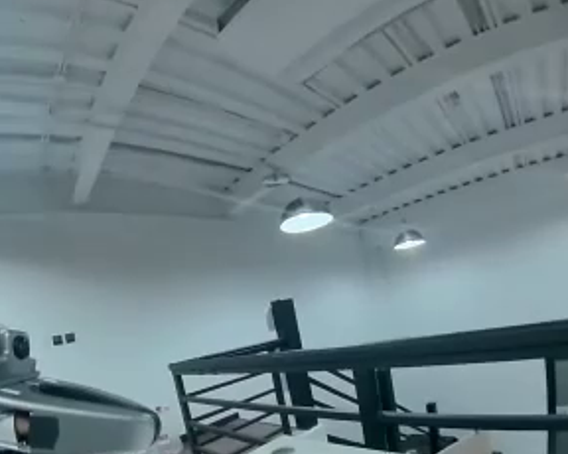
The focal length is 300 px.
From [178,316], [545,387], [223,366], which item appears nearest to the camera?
[223,366]

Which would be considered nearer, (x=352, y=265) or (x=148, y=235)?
(x=148, y=235)

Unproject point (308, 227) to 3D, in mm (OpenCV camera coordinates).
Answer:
(257, 6, 3194)

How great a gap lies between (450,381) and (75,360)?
6.206 m

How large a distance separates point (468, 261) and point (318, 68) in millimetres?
4929

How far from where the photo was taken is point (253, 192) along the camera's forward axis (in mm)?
3891

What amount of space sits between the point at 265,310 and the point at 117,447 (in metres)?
4.027

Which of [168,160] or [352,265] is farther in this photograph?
[352,265]

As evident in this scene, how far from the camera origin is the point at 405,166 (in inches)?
181.51

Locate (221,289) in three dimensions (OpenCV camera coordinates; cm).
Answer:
(-79.5, 76.0, 370.8)

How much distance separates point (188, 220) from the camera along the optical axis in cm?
378.3

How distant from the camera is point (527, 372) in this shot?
4089mm

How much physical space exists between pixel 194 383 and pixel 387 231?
510.2 centimetres

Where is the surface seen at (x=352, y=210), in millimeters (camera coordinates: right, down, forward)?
(1162, -314, 5229)

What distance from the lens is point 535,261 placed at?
4518mm

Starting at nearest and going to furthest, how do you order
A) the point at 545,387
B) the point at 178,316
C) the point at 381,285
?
the point at 178,316 → the point at 545,387 → the point at 381,285

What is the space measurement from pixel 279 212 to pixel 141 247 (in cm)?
233.3

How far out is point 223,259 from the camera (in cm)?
391.0

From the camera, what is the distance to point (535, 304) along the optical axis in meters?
4.379

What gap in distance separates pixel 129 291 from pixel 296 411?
260.4 centimetres

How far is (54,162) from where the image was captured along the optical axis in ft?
8.726

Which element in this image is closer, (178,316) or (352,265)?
(178,316)

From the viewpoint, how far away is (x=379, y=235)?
6578 millimetres
